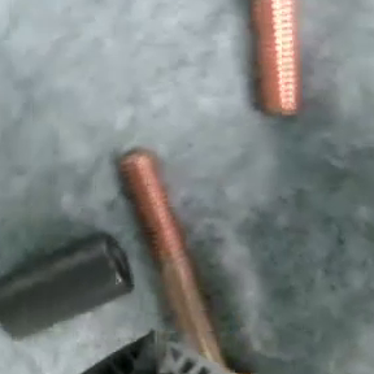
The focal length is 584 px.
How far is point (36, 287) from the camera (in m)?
0.149
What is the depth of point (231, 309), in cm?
16.1
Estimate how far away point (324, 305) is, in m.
0.159
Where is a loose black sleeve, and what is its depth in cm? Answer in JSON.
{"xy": [59, 286], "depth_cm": 14.9}
